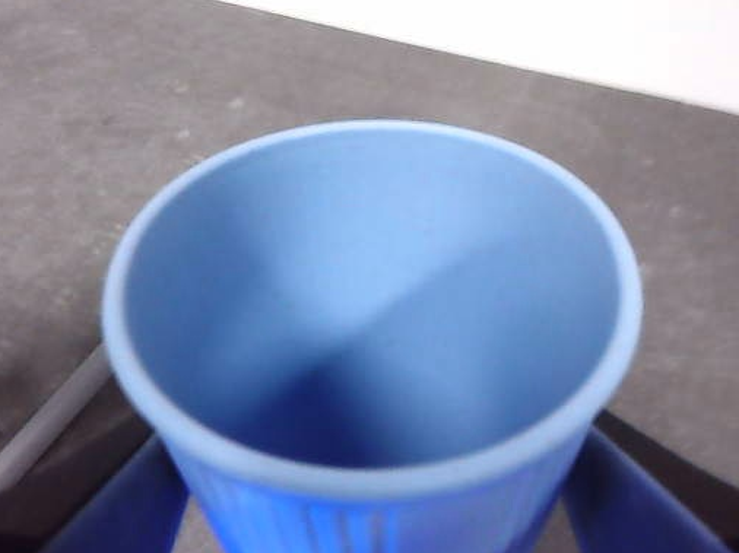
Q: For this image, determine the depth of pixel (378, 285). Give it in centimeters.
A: About 13.7cm
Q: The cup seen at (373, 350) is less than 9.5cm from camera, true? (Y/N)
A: N
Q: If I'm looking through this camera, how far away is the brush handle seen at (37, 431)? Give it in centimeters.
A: About 38.5cm
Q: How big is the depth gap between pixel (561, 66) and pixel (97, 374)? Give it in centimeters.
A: About 29.2cm
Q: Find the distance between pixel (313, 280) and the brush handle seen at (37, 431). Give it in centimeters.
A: About 32.2cm
